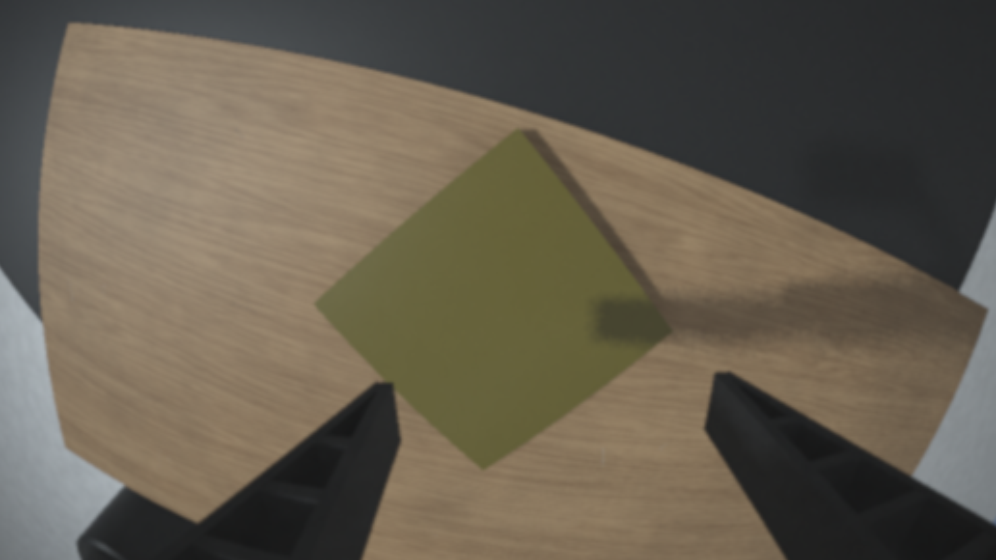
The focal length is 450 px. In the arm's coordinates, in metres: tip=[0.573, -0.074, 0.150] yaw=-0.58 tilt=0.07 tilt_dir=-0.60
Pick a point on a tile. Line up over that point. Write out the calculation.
Tile: pixel (495, 306)
Spot straight below the gripper: (525, 307)
Offset right in the image: about -0.011 m
Offset up in the image: about 0.001 m
Image right, in the arm's axes = (cos(yaw), sin(yaw)) = (cos(-0.58), sin(-0.58)) = (0.836, -0.548)
Image up, in the arm's axes = (-sin(yaw), cos(yaw)) = (0.548, 0.836)
Move = offset right * image right + offset up * image up = -0.011 * (0.836, -0.548) + 0.001 * (0.548, 0.836) = (-0.009, 0.007) m
New position = tip + move = (0.573, -0.074) + (-0.009, 0.007) = (0.564, -0.067) m
Length of the move = sqrt((-0.009)^2 + 0.007^2) = 0.011 m
Lined up to begin with (within 0.02 m)? 0.011 < 0.02, so yes
